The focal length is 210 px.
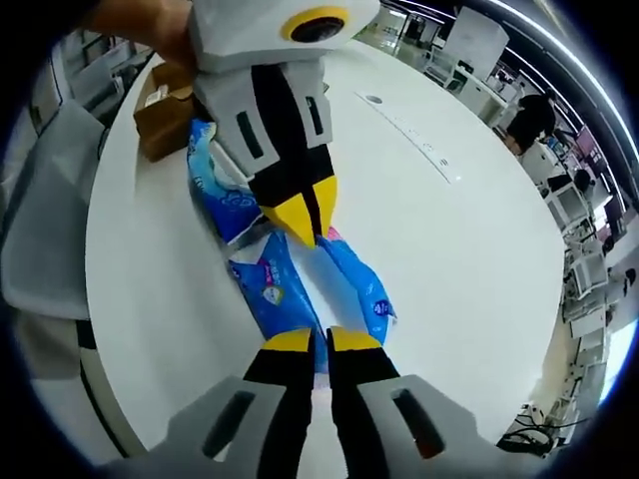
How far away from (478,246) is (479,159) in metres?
0.289

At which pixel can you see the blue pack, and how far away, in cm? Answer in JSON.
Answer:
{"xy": [275, 294], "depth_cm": 13.7}

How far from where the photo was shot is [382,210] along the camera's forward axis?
247mm

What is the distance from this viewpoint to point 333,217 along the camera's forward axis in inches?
9.09

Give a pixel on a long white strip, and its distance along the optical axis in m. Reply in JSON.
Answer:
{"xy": [414, 140], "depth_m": 0.342}

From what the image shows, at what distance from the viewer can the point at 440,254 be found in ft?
0.766

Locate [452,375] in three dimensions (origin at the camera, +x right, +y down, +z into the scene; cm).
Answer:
(15.2, 16.1, 16.5)

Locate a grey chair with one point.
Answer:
[45, 210]

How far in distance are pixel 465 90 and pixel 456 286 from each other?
3.073 metres

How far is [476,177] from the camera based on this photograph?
340mm

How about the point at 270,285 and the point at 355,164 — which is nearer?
the point at 270,285

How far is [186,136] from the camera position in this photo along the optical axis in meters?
0.233

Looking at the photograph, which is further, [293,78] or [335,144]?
[335,144]

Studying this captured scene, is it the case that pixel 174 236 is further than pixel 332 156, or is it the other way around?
pixel 332 156

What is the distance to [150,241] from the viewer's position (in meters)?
0.179

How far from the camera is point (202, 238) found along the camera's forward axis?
7.66 inches

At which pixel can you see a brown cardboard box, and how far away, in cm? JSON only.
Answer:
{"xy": [165, 115], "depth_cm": 18.3}

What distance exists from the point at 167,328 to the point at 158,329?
0.012 metres

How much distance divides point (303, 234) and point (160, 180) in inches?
9.17

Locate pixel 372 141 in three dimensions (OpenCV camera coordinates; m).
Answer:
(0.085, -0.154, 0.311)

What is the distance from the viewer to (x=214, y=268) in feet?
0.601
